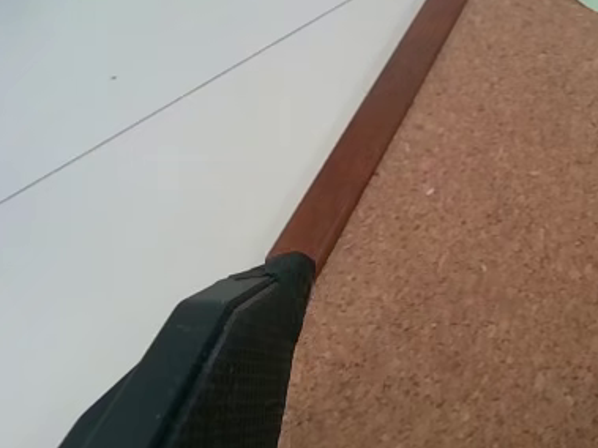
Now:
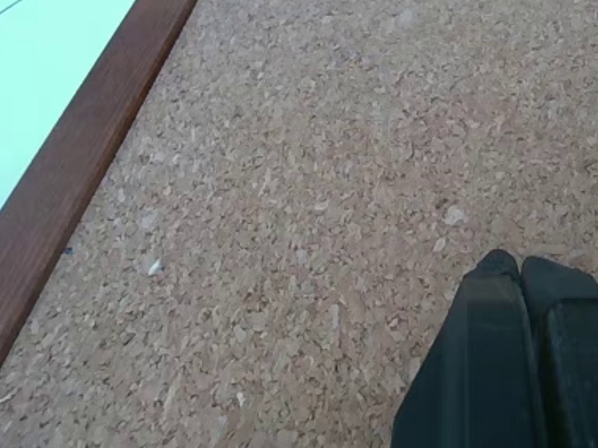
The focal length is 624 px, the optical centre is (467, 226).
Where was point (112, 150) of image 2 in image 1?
[400, 119]
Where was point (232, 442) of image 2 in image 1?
[480, 288]
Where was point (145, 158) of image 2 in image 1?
[421, 127]
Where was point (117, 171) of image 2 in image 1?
[403, 132]
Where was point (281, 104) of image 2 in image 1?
[510, 107]
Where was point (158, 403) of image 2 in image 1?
[435, 263]
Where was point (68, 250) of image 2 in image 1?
[376, 174]
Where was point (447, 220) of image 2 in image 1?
out of view
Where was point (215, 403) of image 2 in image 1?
[469, 267]
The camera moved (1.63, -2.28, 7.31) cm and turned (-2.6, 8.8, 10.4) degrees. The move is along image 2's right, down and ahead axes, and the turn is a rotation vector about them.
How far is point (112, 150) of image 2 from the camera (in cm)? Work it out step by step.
In image 1: (400, 119)
Lens distortion: small
With the camera's turn undone = (400, 119) rotated by (2.6, -8.8, -10.4) degrees = (278, 109)
Parallax in x = 278 - 112 = 166 px
Pixels from centre = 278 - 467 = -189 px
Depth = (focal length * move right - pixels from centre * move ahead) / parallax = (624 * 1.63 - (-189) * 7.31) / 166 = (1017.12 - (-1381.59)) / 166 = 2398.71 / 166 = 14.5 cm
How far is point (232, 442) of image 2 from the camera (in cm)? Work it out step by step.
In image 1: (480, 288)
Lens distortion: small
With the camera's turn undone = (480, 288) rotated by (2.6, -8.8, -10.4) degrees = (393, 265)
Parallax in y = 265 - 442 = -177 px
Pixels from centre = 265 - 226 = 39 px
Depth = (focal length * move down - pixels from centre * move ahead) / parallax = (624 * (-2.28) - 39 * 7.31) / (-177) = (-1422.72 - 285.09) / (-177) = -1707.81 / (-177) = 9.6 cm
